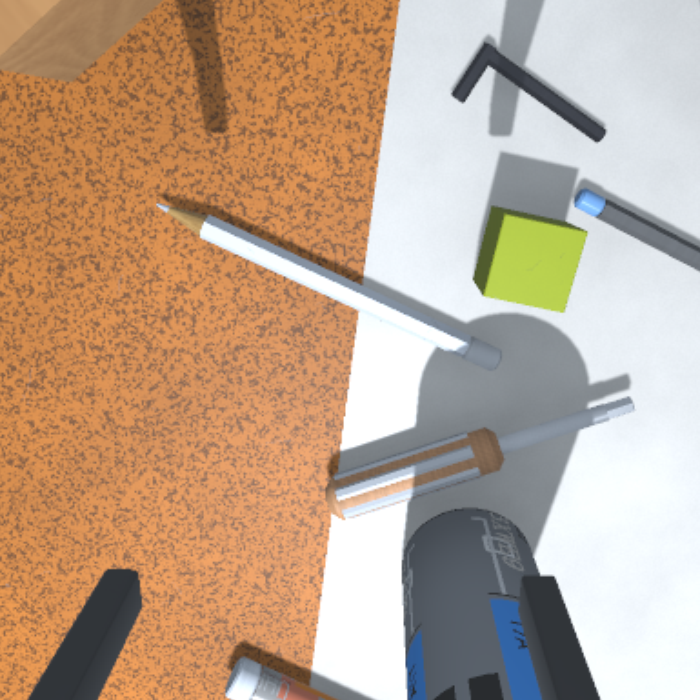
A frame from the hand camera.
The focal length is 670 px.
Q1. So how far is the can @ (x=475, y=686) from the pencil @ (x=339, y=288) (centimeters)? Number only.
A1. 13.0

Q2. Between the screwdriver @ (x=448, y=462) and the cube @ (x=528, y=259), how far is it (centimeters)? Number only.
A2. 8.1

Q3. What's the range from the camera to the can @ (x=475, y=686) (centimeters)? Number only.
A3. 18.2

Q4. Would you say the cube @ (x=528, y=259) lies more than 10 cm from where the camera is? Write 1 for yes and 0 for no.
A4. 1

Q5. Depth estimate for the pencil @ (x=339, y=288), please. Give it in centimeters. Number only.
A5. 23.4

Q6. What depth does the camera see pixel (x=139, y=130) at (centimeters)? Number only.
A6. 22.9

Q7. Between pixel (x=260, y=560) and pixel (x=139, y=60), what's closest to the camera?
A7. pixel (x=139, y=60)

